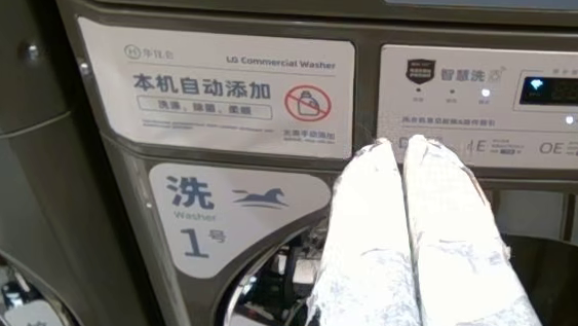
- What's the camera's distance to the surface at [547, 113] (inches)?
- Roughly 17.5 inches
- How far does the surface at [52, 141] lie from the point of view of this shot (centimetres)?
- Roughly 58.0 centimetres
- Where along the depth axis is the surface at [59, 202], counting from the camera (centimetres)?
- Roughly 62.2 centimetres
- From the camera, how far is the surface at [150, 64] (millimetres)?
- Roughly 468 millimetres
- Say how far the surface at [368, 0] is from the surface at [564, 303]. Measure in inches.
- Roughly 15.8 inches
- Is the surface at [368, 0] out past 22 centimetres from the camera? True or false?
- True
